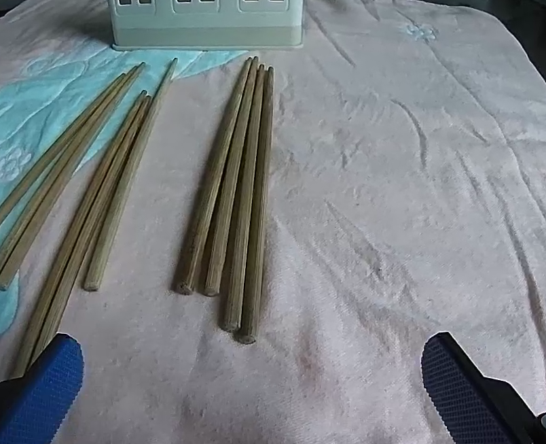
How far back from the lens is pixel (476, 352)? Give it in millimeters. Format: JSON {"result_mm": 163}
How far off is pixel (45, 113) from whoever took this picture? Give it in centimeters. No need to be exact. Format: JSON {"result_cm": 29}
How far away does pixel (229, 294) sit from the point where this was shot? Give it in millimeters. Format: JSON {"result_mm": 182}
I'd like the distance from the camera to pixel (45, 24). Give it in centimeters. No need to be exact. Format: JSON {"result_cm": 46}
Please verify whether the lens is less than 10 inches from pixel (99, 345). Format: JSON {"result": true}
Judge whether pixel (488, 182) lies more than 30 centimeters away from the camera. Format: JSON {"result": false}
